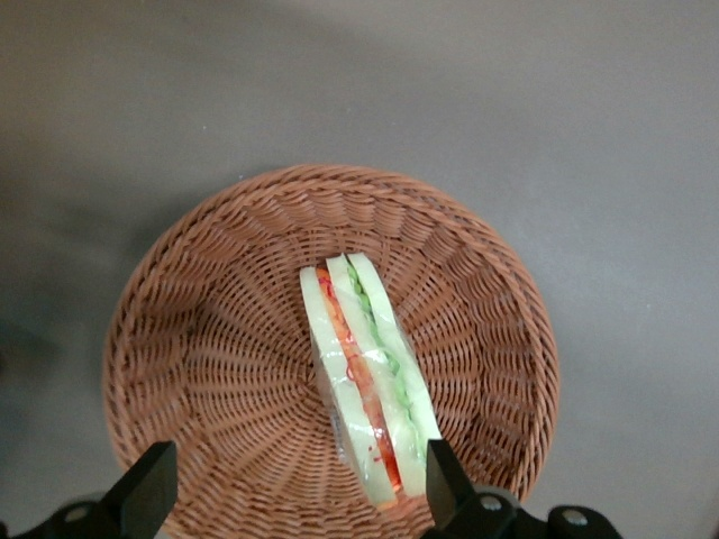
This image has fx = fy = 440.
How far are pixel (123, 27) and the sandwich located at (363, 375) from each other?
My estimate is 287 mm.

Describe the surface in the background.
A plain, smooth grey surface

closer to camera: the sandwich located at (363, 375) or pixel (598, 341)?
The sandwich located at (363, 375), I think.

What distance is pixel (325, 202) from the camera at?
Pixel (325, 202) sits about 280 mm away.

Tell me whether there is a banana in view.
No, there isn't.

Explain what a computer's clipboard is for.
It temporarily holds copied or cut content so that it can be pasted elsewhere.

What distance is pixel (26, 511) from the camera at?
Depth: 339 mm.

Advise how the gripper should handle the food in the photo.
Grip it gently by its sides so that the soft bread isn't crushed.

